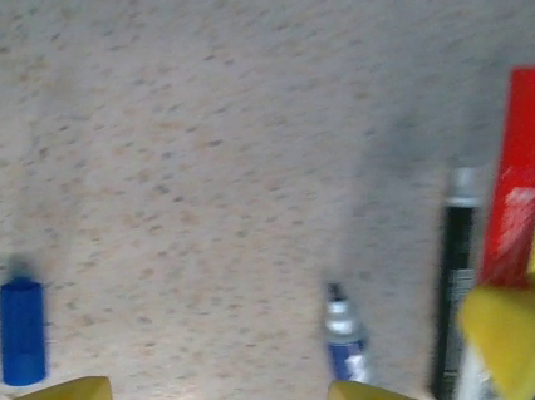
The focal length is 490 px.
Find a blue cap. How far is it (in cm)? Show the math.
Position in the image: (20, 299)
Edge pixels: (20, 277), (24, 385)
Size in pixels = √((24 − 20)² + (385 − 277)²) = 108 px
Real size ≈ 3.6 cm
Distance = focal length × real size / size in pixels = 490 × 3.6 / 108 = 16.3 cm
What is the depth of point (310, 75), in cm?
20.5
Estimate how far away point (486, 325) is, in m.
0.161
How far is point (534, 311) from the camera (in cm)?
14.2
